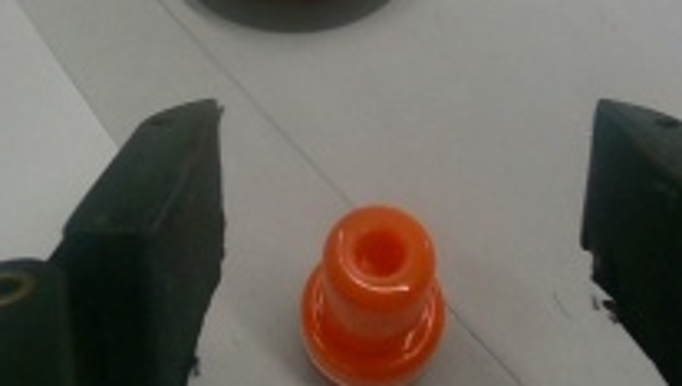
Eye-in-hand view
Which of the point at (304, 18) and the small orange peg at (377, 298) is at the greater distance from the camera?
The point at (304, 18)

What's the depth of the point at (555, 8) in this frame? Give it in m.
0.188 meters

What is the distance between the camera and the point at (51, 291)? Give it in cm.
6.6 centimeters

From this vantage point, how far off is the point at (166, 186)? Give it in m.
0.078 meters

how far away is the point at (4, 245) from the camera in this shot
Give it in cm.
15.4 centimeters

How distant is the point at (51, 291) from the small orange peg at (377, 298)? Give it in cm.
5.5 centimeters

